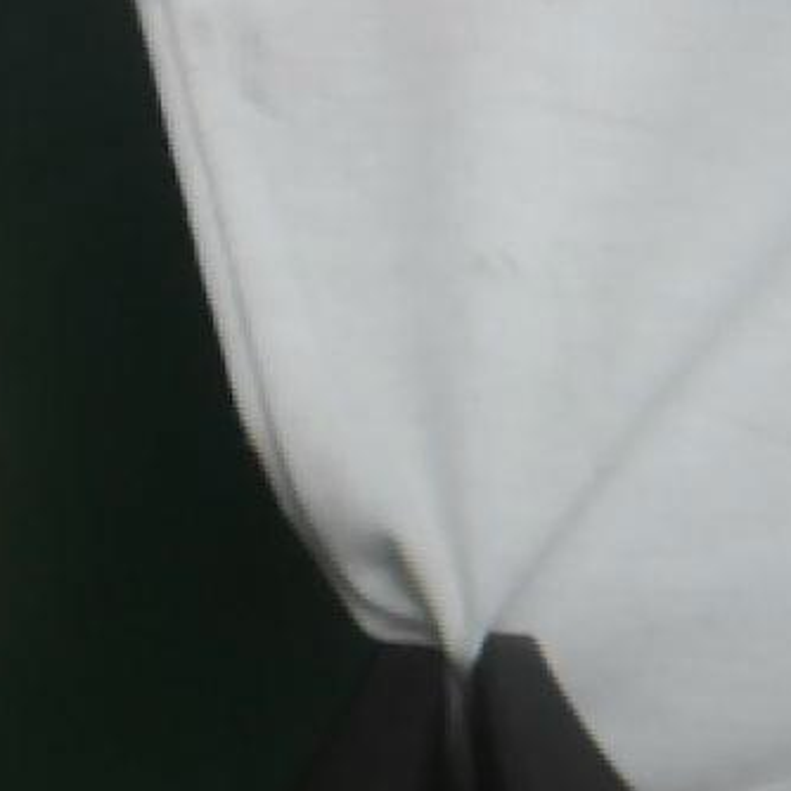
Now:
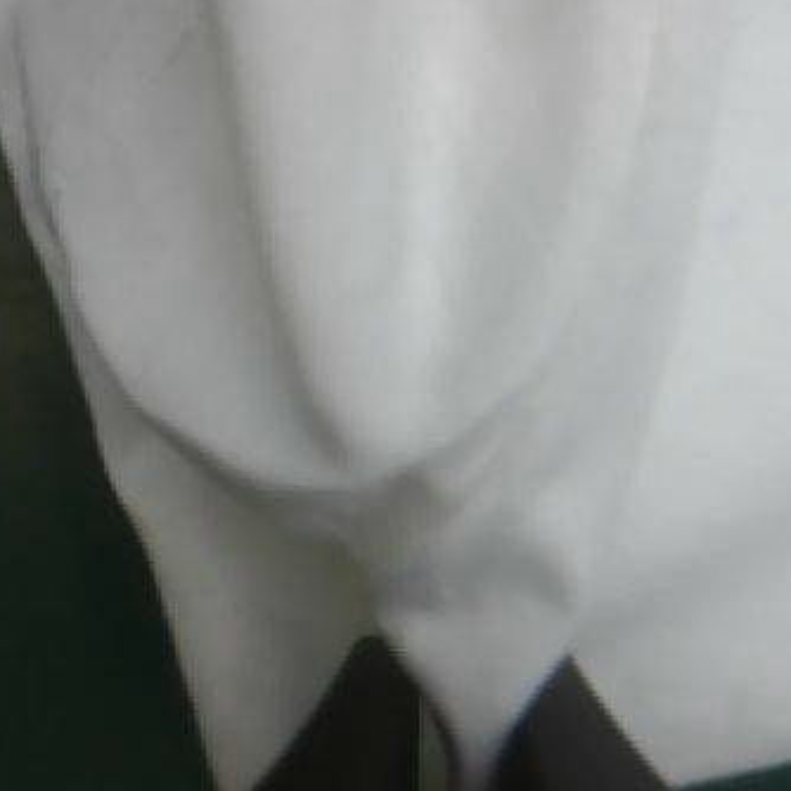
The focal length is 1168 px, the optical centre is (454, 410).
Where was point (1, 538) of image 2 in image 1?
[68, 341]
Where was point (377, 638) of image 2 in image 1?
on the gripper
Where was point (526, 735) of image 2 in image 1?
on the gripper
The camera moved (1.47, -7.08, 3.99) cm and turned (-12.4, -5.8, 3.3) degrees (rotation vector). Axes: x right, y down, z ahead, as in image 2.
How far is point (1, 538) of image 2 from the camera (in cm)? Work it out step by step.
Match in image 1: (68, 341)
Lens distortion: small
Without the rotation = (68, 341) rotated by (12.4, 5.8, -3.3) degrees = (174, 105)
Disparity in y = 105 - 538 = -433 px
Pixels from centre = 105 - 410 = -305 px
Depth = (focal length * move down - pixels from centre * move ahead) / disparity = (1168 * (-7.08) - (-305) * 3.99) / (-433) = (-8269.44 - (-1216.95)) / (-433) = -7052.49 / (-433) = 16.3 cm
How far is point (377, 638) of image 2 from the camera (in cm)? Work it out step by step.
Match in image 1: it moves with the camera, so can't triangulate
Depth ≈ 11.3 cm
